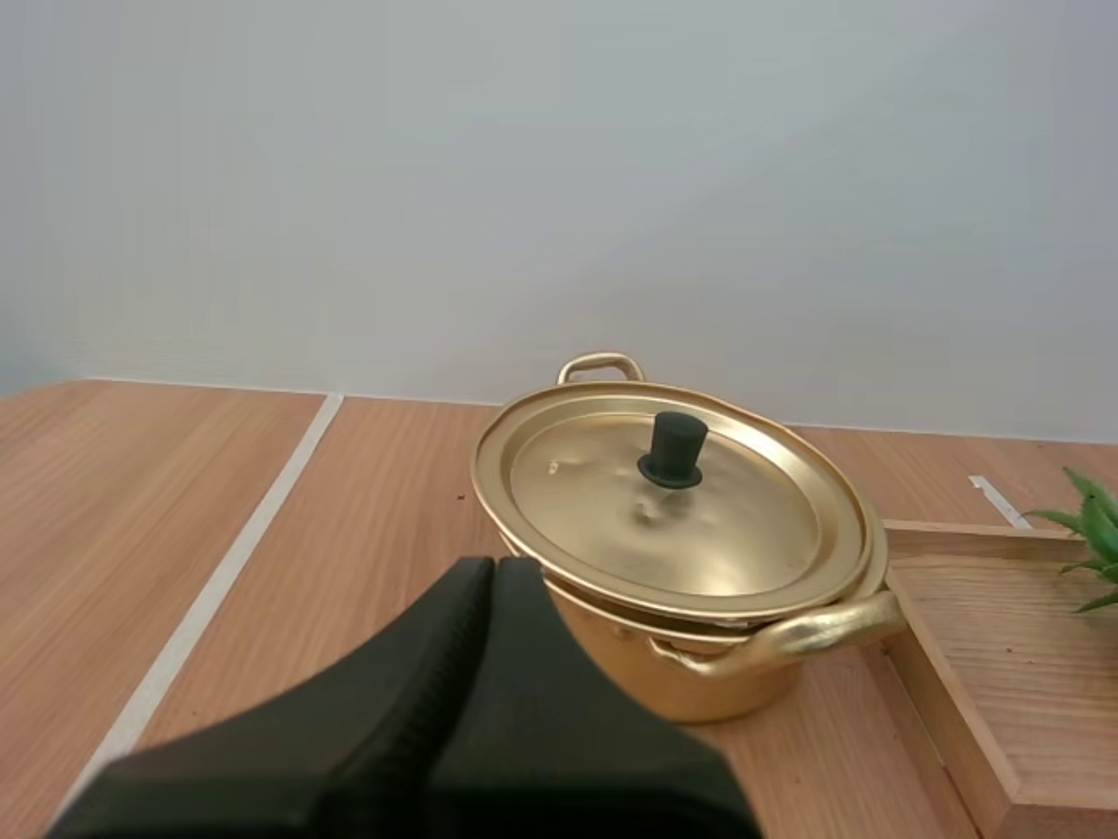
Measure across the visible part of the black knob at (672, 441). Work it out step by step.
Physical size ≈ 3.2 cm
Opposite edges: (666, 488), (677, 412)
Apparent size = √((677 − 666)² + (488 − 412)²) = 77 px
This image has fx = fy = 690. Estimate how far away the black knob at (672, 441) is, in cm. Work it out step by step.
Depth = focal length × physical size / apparent size = 690 × 3.2 / 77 = 28.7 cm
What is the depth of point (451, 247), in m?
0.44
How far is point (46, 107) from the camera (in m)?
0.40
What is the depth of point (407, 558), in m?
0.35
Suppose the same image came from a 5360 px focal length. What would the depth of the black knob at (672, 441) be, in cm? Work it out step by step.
Depth = focal length × physical size / apparent size = 5360 × 3.2 / 77 = 222.8 cm
